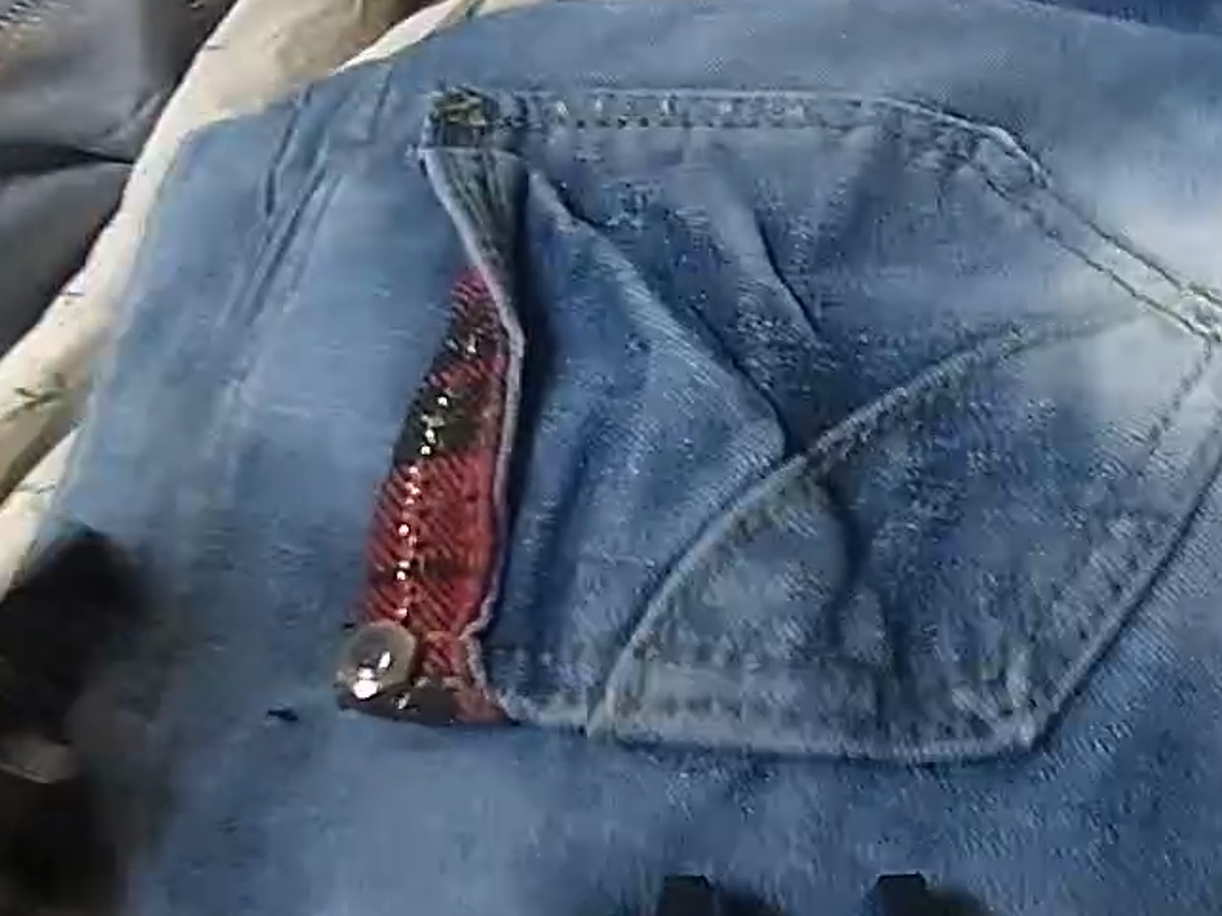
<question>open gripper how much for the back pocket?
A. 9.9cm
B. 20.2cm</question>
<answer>A</answer>
